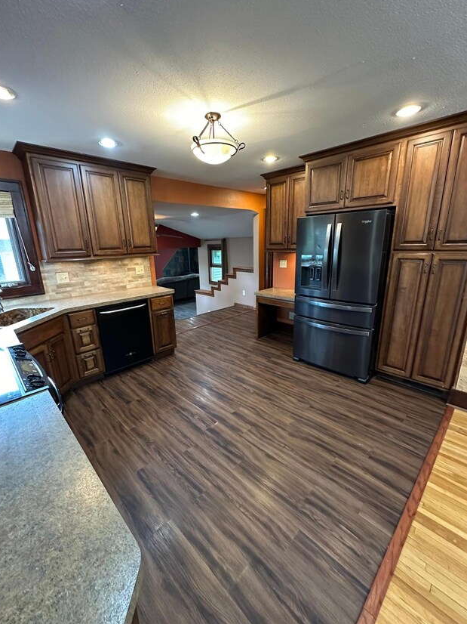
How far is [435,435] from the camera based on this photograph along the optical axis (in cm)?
212

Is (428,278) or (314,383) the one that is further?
(314,383)

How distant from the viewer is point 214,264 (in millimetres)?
8245

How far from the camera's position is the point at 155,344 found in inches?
134

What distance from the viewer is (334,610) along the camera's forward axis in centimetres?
114

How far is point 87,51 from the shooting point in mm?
1334

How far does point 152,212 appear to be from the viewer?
336 centimetres

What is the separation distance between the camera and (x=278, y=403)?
101 inches

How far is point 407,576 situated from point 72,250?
3.52 m

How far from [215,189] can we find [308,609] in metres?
4.68

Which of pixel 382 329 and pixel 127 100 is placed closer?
pixel 127 100

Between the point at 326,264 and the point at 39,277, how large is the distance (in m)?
3.08

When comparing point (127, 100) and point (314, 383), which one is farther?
point (314, 383)

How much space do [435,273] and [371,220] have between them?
2.40 feet

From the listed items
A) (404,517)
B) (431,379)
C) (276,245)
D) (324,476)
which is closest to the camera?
(404,517)

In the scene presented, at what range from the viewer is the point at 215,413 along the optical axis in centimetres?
243

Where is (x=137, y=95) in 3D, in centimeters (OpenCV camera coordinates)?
(-62, -140, 172)

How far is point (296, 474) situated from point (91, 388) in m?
2.21

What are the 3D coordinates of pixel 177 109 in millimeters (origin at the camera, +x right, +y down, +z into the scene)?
(-399, -1438, 1894)

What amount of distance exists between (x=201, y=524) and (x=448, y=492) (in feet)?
4.94

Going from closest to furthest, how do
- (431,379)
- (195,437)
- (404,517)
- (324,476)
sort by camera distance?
(404,517)
(324,476)
(195,437)
(431,379)

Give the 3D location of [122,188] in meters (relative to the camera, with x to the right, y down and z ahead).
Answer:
(-1.29, -1.43, 3.07)

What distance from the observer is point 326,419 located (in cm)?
233
